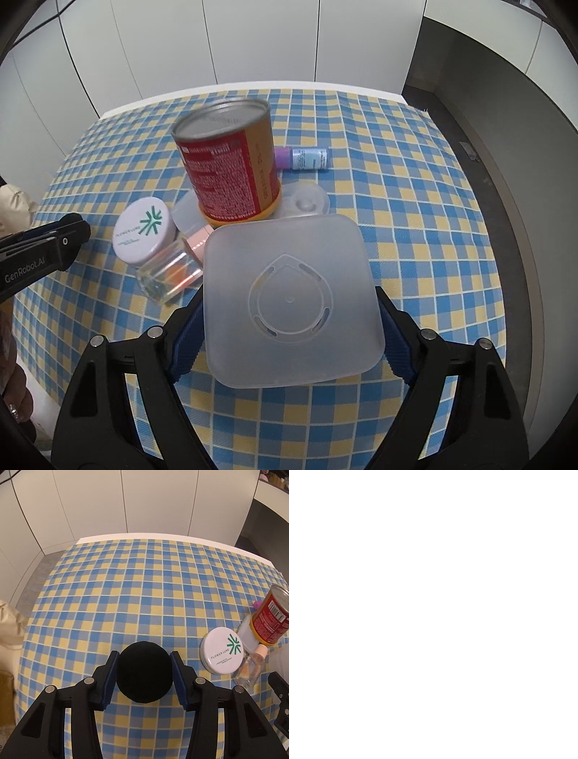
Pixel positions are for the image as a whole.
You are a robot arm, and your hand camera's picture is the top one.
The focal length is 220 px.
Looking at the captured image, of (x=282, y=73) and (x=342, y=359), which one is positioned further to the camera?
(x=282, y=73)

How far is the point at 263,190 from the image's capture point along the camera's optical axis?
123 mm

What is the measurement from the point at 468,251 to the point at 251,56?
104.8 cm

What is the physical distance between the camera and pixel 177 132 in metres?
0.092

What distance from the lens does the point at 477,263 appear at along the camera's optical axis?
141mm

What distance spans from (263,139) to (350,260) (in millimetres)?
73

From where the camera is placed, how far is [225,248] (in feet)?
0.343

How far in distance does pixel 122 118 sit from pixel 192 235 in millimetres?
303

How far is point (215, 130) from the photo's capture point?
0.090 m

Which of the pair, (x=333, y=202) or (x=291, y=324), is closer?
(x=291, y=324)

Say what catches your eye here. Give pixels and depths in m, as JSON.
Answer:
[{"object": "frosted square lid", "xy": [291, 304], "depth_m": 0.092}]

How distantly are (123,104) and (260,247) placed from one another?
1.449 meters

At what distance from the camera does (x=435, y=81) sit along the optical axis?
46.17 inches

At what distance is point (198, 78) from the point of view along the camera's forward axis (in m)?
0.843

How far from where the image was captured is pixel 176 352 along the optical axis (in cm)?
6.3

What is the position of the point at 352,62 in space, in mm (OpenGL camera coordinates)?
(279, 743, -763)

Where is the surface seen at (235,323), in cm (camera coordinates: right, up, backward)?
(-2.3, -4.1, -8.8)

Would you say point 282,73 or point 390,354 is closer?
point 390,354
